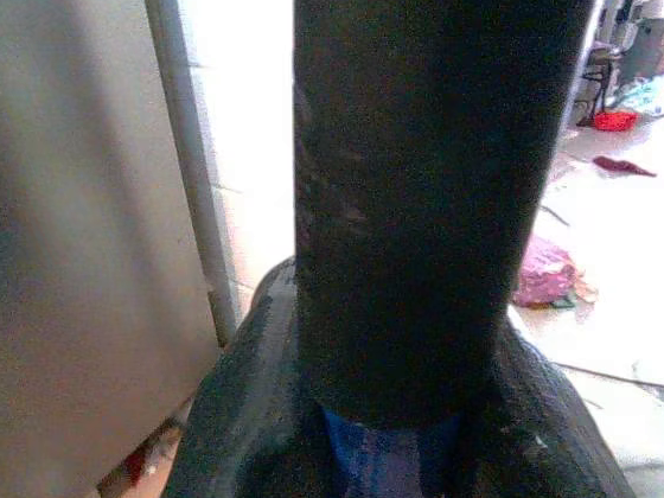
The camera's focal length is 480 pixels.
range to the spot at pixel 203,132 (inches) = 36.2
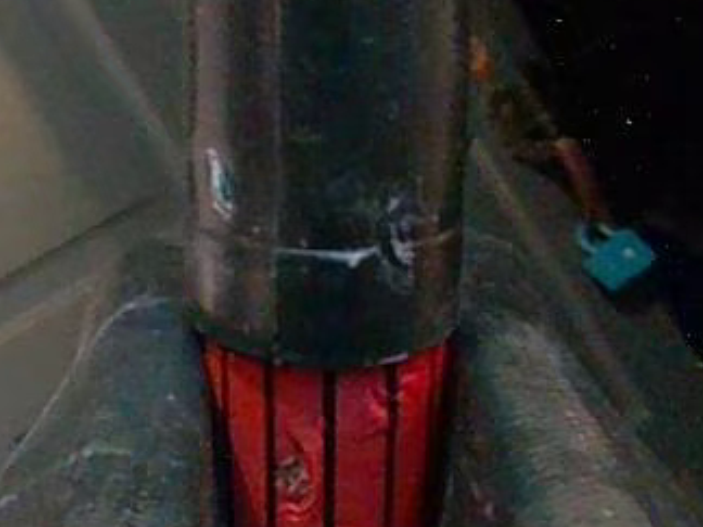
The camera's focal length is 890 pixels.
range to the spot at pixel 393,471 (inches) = 2.9
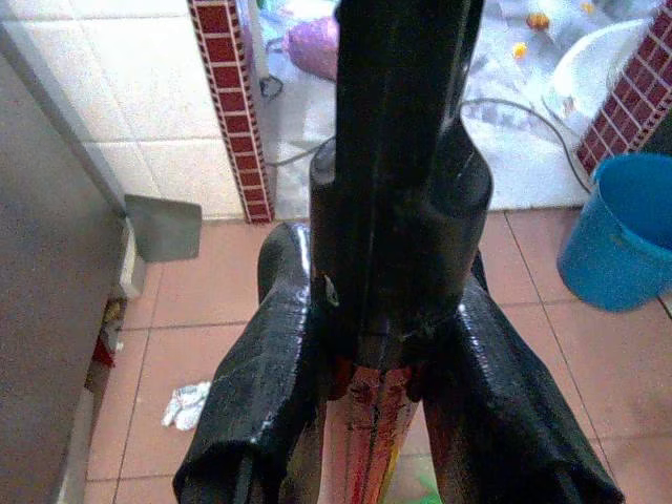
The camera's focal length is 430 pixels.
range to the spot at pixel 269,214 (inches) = 40.9
